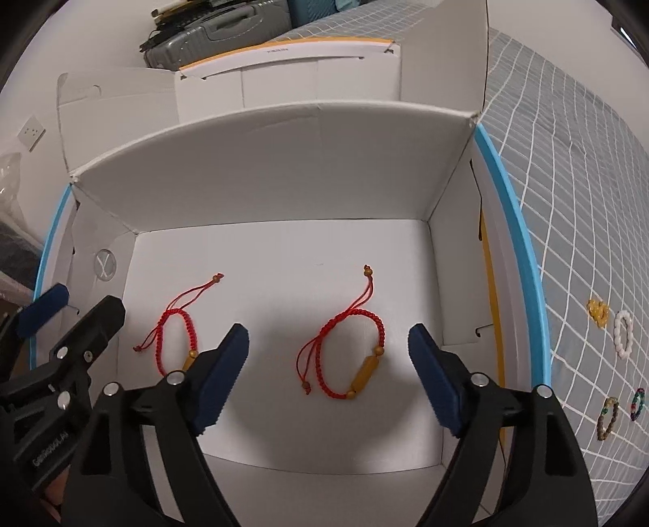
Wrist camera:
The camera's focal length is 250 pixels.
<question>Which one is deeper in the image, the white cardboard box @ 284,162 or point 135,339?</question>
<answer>point 135,339</answer>
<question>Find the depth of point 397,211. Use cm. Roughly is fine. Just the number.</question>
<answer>21</answer>
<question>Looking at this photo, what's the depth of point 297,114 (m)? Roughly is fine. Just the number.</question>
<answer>0.12</answer>
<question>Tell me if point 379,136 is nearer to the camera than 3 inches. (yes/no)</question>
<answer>no</answer>
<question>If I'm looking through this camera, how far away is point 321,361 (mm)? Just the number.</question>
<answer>179</answer>
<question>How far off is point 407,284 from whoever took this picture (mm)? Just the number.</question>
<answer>197</answer>
